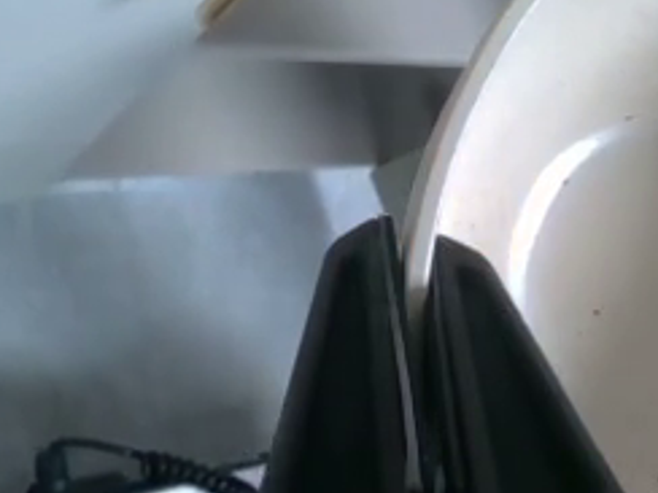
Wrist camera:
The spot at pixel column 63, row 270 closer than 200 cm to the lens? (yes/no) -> Yes.
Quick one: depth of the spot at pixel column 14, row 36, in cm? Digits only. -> 41.1
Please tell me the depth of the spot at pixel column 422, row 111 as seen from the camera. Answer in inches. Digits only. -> 35.2
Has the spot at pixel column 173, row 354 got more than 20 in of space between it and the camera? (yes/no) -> Yes.
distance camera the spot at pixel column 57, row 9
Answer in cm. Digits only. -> 39.3
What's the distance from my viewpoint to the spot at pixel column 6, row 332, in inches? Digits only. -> 32.8
